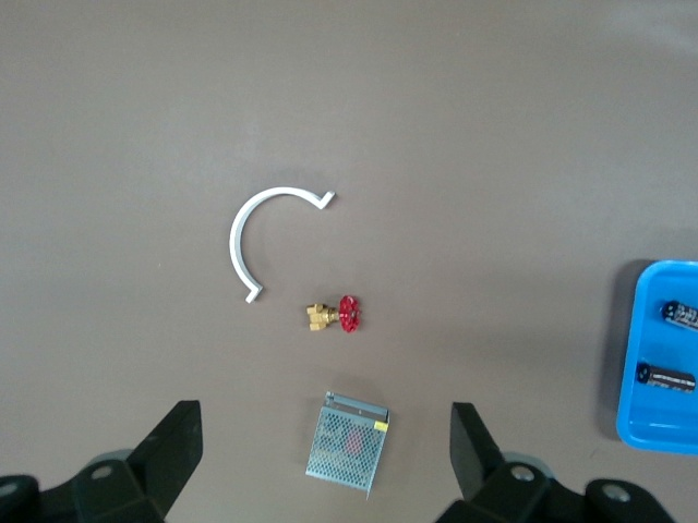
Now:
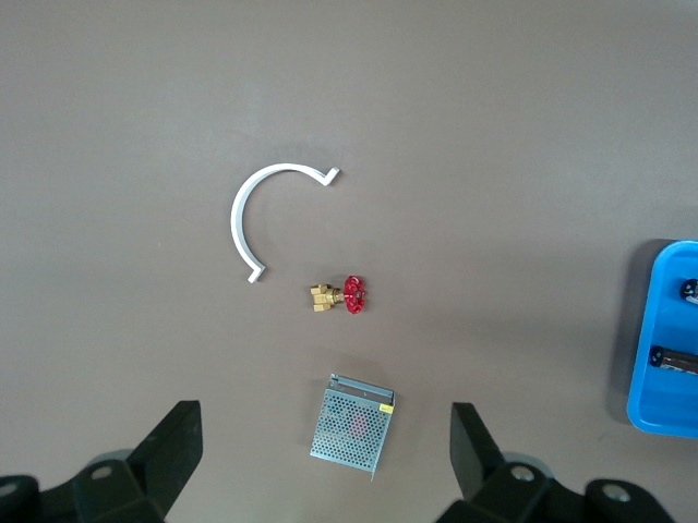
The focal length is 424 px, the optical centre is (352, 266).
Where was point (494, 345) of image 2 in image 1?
[486, 363]
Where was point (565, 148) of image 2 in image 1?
[550, 173]
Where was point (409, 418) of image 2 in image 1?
[404, 436]
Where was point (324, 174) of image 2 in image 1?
[320, 198]
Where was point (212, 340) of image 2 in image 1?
[209, 359]
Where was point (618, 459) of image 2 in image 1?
[610, 475]
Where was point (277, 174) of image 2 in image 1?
[274, 198]
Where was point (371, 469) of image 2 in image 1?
[366, 488]
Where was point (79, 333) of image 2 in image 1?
[77, 353]
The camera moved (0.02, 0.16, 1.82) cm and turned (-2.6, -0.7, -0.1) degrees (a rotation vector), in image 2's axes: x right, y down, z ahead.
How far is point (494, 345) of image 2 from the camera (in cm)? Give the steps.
In image 1: (486, 363)
Lens distortion: small
Without the rotation = (486, 363) rotated by (2.6, 0.7, 0.1) degrees = (490, 344)
Disparity in x = 490 − 494 = -4 px, too small to triangulate
Estimated depth ≈ 60.1 cm
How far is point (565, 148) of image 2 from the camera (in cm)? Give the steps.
In image 1: (550, 173)
Lens distortion: small
Without the rotation = (550, 173) rotated by (2.6, 0.7, 0.1) degrees = (559, 152)
Disparity in x = 559 − 565 = -6 px, too small to triangulate
Estimated depth ≈ 54.9 cm
